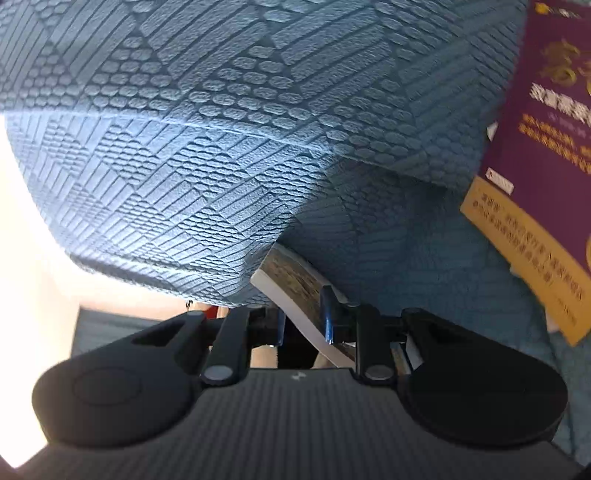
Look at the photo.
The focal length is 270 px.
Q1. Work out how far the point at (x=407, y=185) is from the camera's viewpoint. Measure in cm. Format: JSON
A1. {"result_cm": 24.5}

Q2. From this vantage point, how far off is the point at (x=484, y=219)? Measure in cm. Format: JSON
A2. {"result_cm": 17.8}

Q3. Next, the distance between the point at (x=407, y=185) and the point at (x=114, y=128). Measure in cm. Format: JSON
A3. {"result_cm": 28.2}

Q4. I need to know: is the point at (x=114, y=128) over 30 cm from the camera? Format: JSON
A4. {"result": false}

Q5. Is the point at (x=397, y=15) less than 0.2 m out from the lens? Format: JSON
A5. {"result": true}

